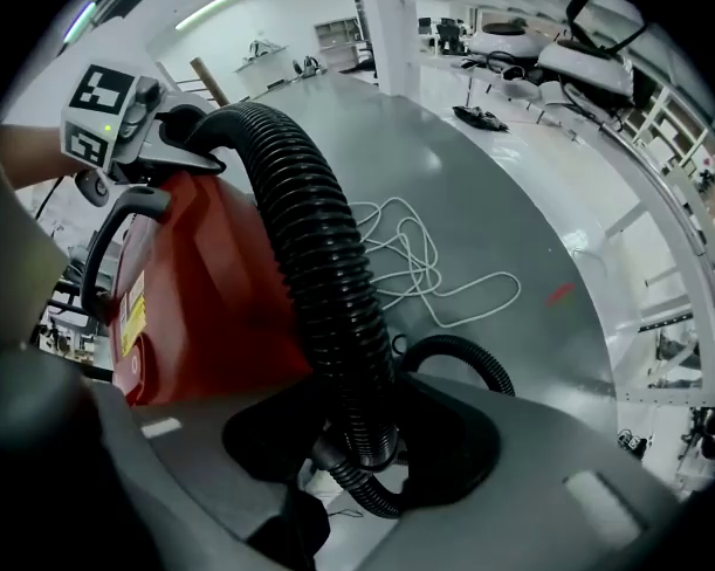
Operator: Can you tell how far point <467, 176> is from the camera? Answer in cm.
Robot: 54.5
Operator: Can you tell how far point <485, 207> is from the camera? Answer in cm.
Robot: 49.1
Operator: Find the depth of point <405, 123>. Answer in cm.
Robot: 74.1
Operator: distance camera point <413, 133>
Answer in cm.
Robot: 69.1
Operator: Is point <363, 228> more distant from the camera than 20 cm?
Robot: yes
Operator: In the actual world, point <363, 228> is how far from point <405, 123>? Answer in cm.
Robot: 75.4
